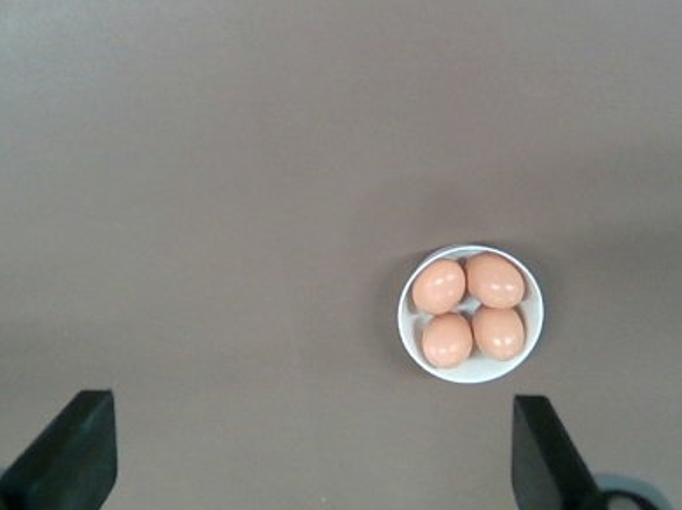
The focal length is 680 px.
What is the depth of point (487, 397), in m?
0.612
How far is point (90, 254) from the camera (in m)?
0.585
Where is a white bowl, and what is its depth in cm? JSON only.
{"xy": [478, 369], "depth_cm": 56.2}
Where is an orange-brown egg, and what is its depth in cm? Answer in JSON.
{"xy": [497, 327], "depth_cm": 54.4}
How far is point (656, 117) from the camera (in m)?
0.566
